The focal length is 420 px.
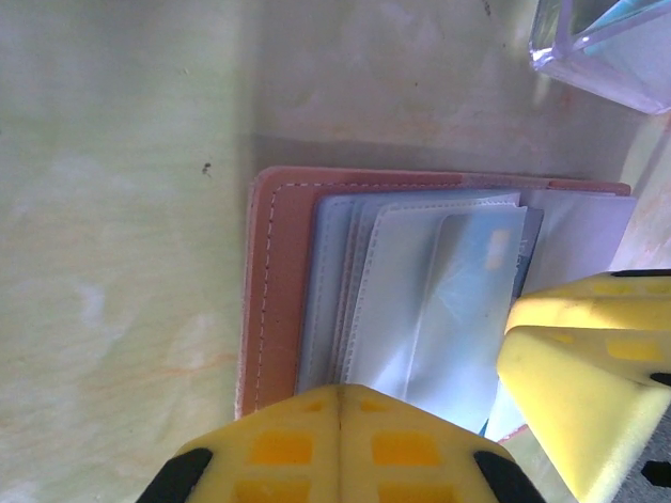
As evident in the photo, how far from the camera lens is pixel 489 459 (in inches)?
2.41

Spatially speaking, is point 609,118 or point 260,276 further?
point 609,118

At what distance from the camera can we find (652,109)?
6.71 inches

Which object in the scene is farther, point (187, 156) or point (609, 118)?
point (609, 118)

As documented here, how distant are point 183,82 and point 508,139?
9.2 centimetres

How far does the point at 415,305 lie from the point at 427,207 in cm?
2.3

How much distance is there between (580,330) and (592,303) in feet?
0.072

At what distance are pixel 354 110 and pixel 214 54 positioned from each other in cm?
3.0

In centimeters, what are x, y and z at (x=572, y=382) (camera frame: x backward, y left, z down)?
(-9.4, -5.3, 2.9)

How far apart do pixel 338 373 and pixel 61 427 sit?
0.052 m

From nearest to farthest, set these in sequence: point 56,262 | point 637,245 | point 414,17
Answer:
1. point 56,262
2. point 414,17
3. point 637,245

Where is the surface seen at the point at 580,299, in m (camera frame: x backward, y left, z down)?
(-0.122, -0.072, 0.014)

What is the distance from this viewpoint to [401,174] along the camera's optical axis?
0.095 metres

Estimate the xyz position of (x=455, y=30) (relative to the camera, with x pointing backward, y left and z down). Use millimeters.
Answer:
(-96, -28, -51)

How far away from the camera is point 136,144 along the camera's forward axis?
0.210 feet

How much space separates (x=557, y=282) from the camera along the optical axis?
0.149 m

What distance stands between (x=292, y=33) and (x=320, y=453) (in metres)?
0.070

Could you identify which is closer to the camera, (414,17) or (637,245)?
(414,17)

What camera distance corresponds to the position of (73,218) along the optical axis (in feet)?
0.204

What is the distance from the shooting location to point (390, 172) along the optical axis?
9.2cm

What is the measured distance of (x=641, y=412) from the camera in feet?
0.262

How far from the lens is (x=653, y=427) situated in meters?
0.080

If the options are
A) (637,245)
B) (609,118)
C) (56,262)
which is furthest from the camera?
(637,245)
